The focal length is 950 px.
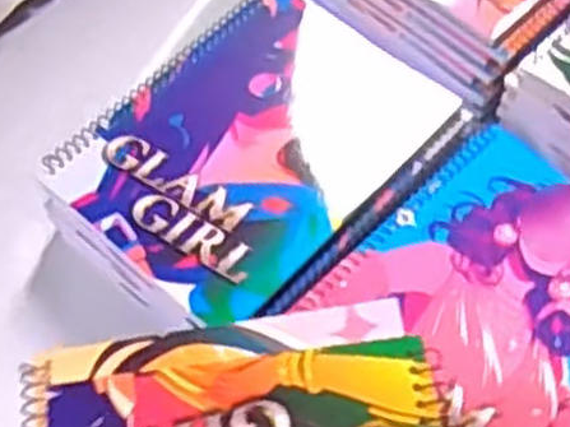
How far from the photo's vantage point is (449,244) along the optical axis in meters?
0.499

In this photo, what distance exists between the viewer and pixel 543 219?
50.9 centimetres

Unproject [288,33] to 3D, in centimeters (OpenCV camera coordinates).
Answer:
(0.2, -10.9, 57.0)

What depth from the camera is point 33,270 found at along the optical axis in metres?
0.552

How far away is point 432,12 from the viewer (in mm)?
591

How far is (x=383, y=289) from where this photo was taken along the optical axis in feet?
1.594

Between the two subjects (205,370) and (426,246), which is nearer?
(205,370)

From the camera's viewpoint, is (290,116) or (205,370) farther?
(290,116)

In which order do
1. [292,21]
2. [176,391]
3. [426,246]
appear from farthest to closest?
[292,21]
[426,246]
[176,391]

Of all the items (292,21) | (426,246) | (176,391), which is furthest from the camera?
(292,21)

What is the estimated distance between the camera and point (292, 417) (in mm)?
358

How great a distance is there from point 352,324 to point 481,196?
0.164 m

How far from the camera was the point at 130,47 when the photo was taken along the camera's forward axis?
0.635 metres

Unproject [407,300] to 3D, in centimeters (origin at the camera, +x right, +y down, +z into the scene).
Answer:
(6.1, 4.3, 48.1)

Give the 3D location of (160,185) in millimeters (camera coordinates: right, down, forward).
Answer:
(-68, -15, 517)

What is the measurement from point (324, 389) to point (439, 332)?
0.128 meters

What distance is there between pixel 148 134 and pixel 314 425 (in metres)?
0.231

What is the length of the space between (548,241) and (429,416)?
0.180 metres

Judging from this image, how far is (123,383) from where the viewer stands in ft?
1.215

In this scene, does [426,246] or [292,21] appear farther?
[292,21]

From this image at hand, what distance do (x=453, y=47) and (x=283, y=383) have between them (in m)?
0.298

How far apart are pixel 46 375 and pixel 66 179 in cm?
16.3

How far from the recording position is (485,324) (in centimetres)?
47.8
